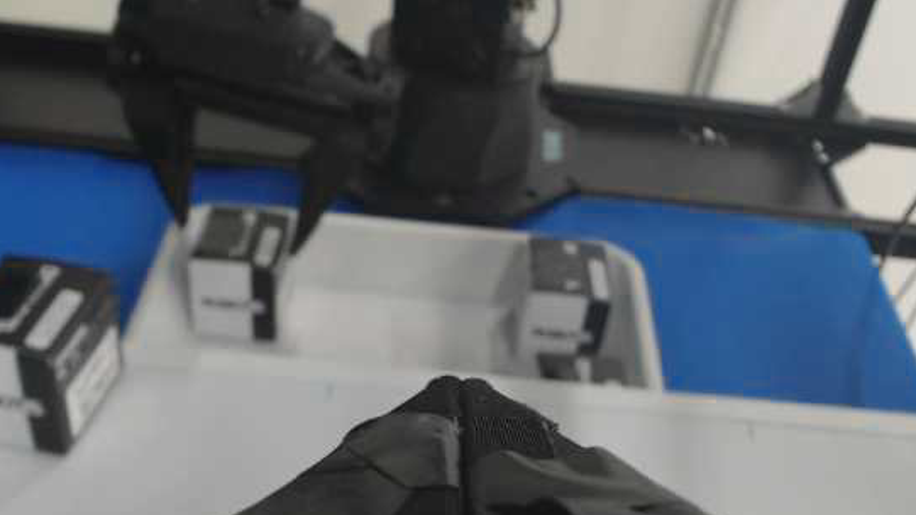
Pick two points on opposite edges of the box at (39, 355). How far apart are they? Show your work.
Actual span ≈ 7.9 cm
Edge pixels: (39, 260), (39, 449)
Span in pixels = 449 - 260 = 189 px
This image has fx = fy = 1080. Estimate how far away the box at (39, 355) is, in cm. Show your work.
Depth = focal length × actual span / span in pixels = 1080 × 7.9 / 189 = 45.1 cm
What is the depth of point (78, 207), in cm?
69.9
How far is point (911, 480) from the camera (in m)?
0.497
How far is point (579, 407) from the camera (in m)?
0.507
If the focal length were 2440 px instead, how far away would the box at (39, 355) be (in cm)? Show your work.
Depth = focal length × actual span / span in pixels = 2440 × 7.9 / 189 = 102.0 cm
